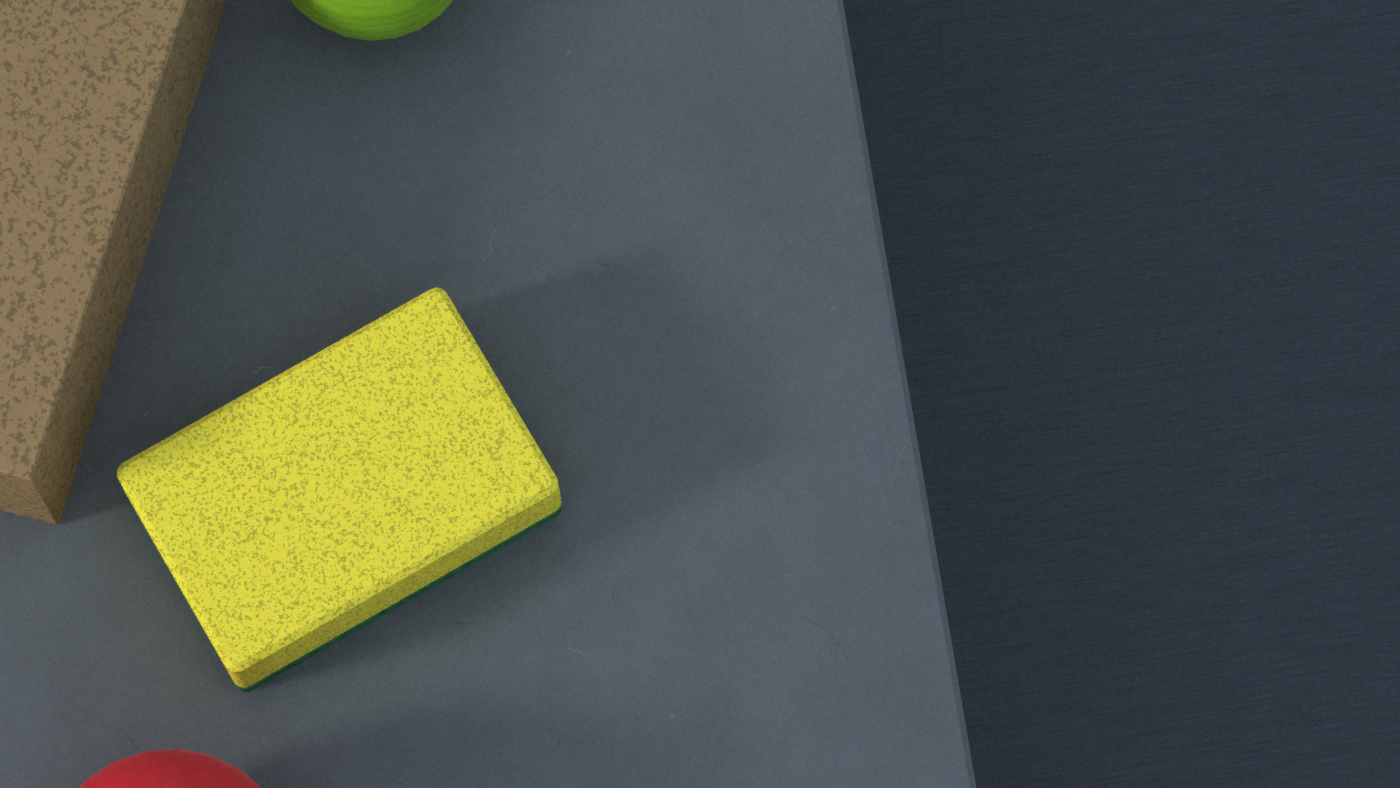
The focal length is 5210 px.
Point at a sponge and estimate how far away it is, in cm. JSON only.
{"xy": [341, 489], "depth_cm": 155.2}
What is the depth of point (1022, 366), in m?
2.28
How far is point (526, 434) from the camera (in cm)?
155.6
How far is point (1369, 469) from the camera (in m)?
2.27
